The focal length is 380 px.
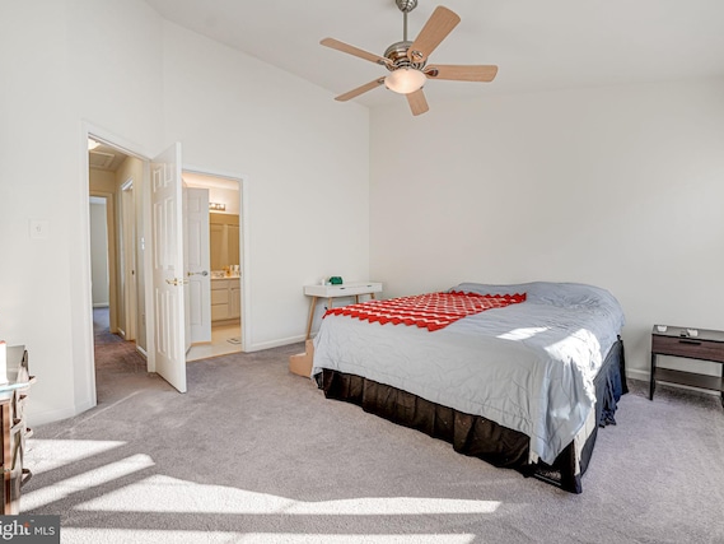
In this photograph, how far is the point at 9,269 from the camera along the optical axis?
2522 millimetres

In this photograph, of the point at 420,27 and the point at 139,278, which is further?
the point at 139,278

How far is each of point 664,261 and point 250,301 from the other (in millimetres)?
4209

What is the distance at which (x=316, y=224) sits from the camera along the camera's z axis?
5.12 meters

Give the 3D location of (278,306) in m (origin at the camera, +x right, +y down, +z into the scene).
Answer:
(-1.02, 0.42, 4.76)

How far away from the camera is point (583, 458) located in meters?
1.95

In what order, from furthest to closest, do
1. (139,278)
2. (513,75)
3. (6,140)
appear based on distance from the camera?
(139,278)
(513,75)
(6,140)

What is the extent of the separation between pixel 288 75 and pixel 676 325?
4887mm

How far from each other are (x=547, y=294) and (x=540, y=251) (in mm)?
610

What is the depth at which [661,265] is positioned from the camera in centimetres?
340

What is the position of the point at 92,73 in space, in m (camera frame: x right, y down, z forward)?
(-1.96, -1.45, 2.90)

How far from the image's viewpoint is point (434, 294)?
435 centimetres

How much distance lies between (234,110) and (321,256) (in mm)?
2007

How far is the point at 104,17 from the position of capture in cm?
301

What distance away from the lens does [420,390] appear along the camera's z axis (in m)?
2.43

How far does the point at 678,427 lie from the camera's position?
251 centimetres

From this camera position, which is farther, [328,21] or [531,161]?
[531,161]

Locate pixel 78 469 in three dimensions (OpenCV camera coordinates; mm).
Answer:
(-1491, 1040, 2096)

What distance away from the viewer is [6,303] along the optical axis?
2521 millimetres

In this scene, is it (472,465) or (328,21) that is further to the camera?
(328,21)

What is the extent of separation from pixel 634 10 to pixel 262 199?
12.3 feet

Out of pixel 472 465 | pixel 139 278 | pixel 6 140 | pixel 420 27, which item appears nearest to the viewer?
pixel 472 465

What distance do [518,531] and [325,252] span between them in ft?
13.4
